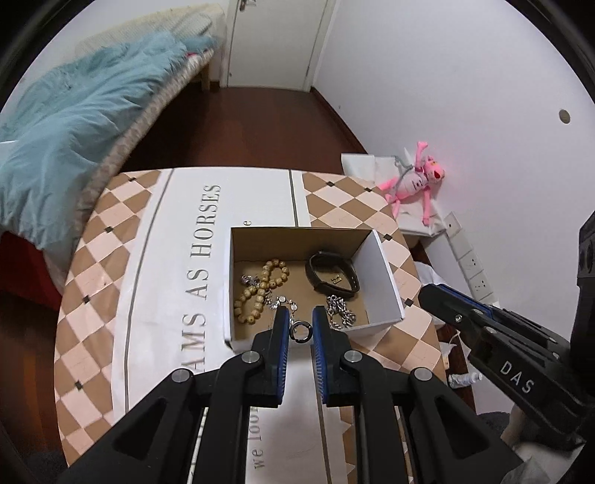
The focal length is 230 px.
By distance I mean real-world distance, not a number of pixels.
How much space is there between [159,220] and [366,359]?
0.34 m

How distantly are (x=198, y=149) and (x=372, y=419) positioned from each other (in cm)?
134.6

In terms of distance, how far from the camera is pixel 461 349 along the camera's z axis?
65.8 cm

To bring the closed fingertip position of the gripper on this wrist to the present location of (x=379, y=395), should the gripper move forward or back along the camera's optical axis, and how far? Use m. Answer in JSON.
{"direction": "back", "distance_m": 0.077}

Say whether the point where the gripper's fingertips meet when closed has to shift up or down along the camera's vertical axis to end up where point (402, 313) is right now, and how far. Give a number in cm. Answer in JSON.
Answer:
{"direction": "down", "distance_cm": 2.9}

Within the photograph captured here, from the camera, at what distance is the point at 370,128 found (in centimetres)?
117.7

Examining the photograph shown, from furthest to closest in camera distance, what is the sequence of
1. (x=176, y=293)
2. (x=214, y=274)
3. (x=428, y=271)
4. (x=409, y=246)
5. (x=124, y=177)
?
(x=409, y=246) > (x=428, y=271) > (x=124, y=177) > (x=214, y=274) > (x=176, y=293)

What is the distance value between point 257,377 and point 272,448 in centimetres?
19.9

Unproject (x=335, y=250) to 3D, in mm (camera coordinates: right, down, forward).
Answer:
(49, -3, 299)

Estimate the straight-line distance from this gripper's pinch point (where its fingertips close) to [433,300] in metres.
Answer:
0.09

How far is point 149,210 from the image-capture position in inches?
11.90

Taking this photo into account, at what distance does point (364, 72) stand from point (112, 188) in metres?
1.50

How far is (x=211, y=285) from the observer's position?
0.871 feet

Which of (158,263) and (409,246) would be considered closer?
(158,263)

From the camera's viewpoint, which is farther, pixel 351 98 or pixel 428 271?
pixel 351 98

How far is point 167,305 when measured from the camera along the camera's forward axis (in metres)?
0.24

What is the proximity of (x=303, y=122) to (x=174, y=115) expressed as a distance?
3.226 feet

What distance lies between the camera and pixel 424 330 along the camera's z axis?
11.34 inches

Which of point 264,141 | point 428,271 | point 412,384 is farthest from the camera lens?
point 264,141

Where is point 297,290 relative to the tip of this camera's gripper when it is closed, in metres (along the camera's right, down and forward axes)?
(-0.001, 0.012, 0.154)

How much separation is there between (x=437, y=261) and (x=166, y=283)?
3.065 ft

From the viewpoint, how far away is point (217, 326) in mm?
241

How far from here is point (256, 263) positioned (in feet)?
0.96

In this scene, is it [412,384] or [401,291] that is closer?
[412,384]

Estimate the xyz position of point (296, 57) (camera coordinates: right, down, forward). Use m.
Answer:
(-0.015, -1.873, 1.596)

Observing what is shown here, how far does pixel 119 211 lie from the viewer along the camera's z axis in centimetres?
28.8

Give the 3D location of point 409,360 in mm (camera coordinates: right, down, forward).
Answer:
(150, 146, 259)
